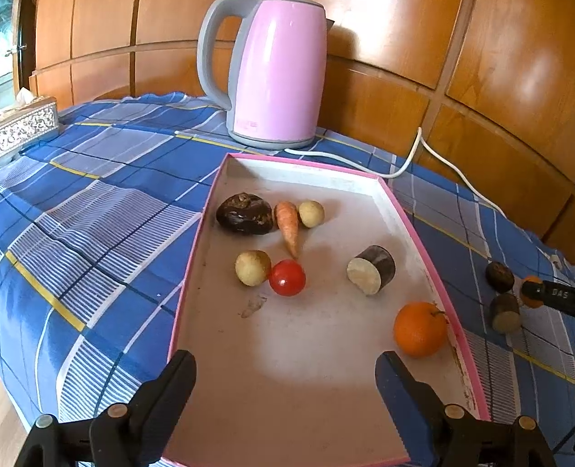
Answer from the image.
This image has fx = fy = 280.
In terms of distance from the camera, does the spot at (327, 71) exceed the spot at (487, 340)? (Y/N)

Y

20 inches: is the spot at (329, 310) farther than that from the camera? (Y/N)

N

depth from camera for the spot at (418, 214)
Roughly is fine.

The range from the camera to the spot at (418, 214) is 14 inches.

